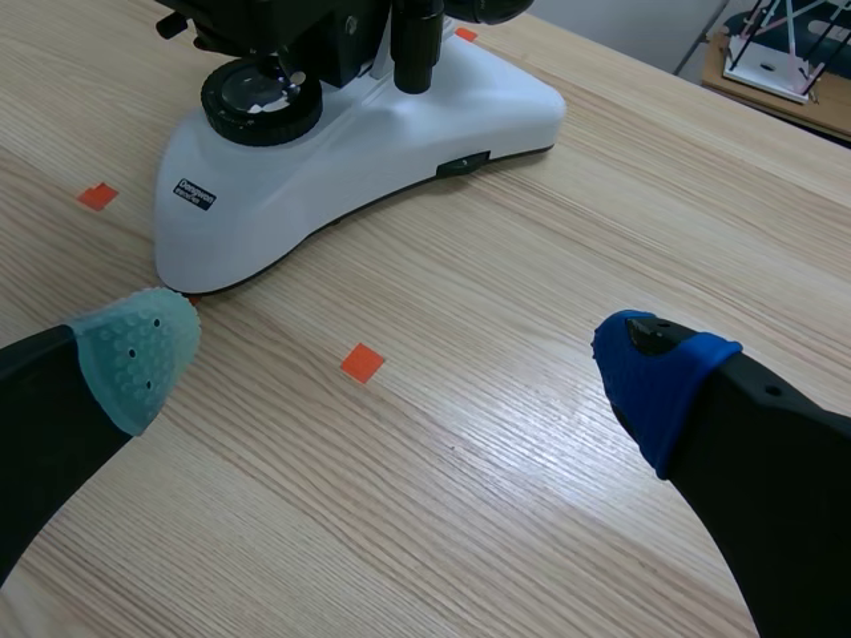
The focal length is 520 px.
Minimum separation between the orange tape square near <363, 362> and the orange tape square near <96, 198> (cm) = 19.7 centimeters
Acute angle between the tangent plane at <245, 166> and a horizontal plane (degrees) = 29 deg
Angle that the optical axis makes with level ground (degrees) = 60 deg
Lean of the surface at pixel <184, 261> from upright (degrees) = 30 deg
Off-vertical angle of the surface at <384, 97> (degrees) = 61 deg
